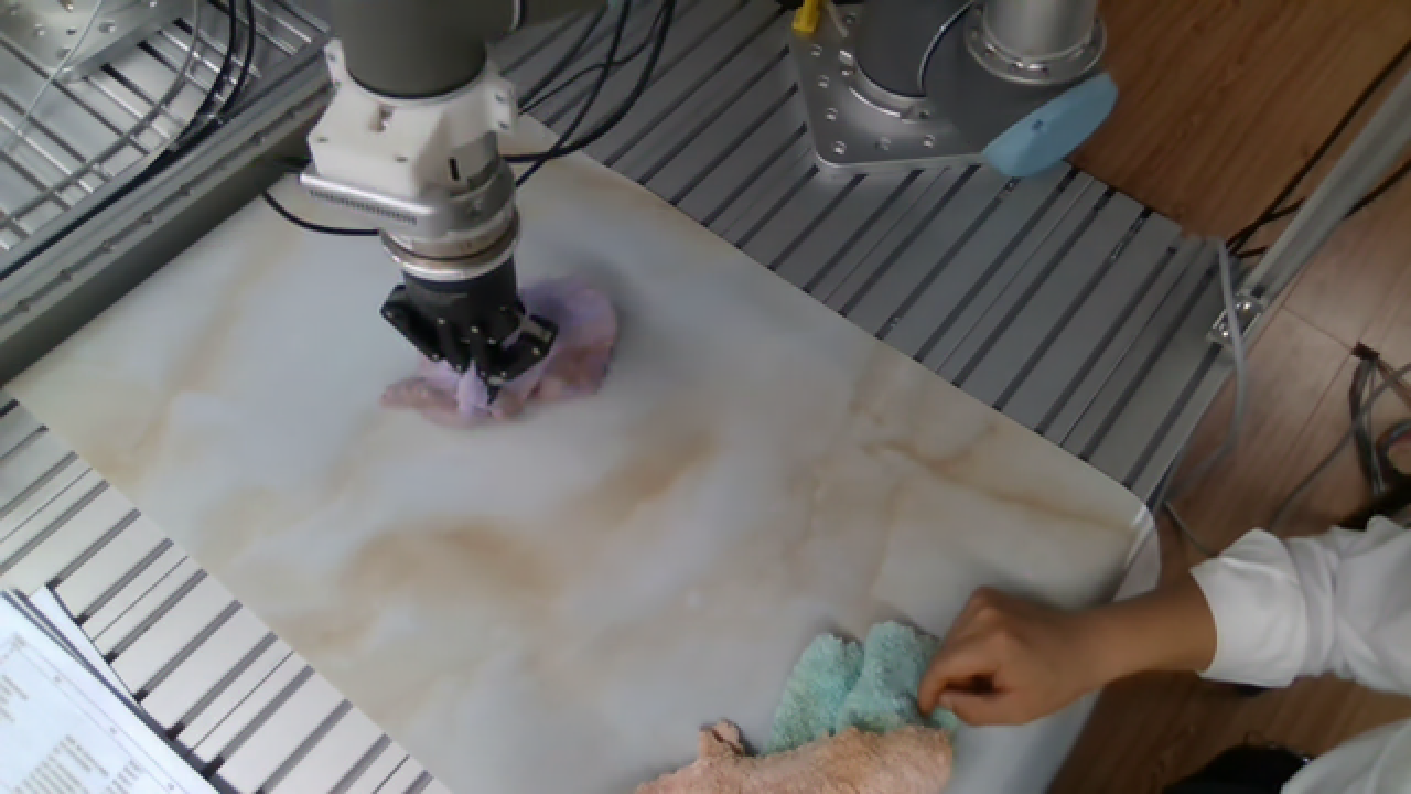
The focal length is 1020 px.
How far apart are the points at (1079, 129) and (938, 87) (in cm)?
12.9
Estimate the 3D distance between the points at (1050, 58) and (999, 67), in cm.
4.0
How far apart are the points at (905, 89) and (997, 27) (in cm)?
18.5
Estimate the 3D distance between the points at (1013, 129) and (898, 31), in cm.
15.2
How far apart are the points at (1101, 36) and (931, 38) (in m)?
0.14
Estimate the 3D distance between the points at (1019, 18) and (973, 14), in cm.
7.6
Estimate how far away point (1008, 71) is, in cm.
82.6
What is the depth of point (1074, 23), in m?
0.78
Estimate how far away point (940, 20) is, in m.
0.90
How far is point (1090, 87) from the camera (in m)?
0.84
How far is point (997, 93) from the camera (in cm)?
84.9
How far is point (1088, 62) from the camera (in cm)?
82.3
